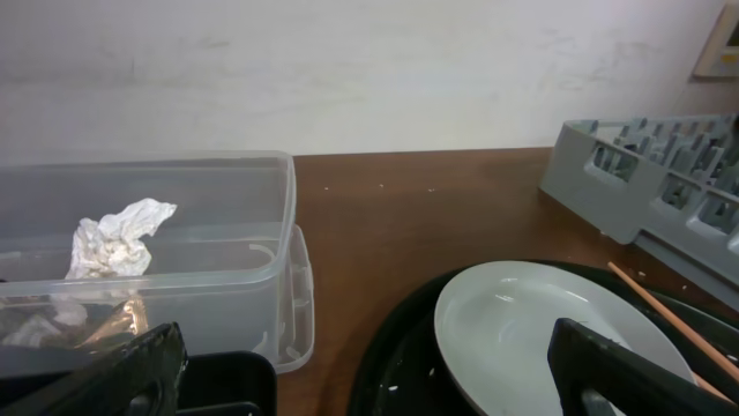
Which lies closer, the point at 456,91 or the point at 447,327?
the point at 447,327

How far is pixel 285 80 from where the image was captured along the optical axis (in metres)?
0.558

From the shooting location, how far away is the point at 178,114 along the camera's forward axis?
1.796 feet

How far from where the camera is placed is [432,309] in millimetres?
327

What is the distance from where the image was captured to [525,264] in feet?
1.179

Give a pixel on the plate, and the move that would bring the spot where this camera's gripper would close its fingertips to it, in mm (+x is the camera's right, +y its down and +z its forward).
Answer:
(520, 324), offset (131, 67, 230)

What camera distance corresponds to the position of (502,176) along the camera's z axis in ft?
1.981

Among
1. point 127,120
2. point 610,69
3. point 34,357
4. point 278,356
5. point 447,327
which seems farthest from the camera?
point 610,69

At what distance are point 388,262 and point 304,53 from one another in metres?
0.341

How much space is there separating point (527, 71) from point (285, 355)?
1.968 ft

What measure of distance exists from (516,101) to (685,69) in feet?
1.173

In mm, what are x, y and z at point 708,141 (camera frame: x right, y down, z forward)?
(512, -102, 562)

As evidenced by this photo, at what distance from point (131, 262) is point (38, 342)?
120mm

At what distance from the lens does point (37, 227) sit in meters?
0.358

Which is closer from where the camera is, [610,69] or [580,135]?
[580,135]

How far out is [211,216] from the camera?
38.7 centimetres

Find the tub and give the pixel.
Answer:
(231, 266)

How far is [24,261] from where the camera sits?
1.160 feet

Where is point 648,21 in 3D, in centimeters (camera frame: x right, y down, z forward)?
(48.6, -32.8, 64.8)
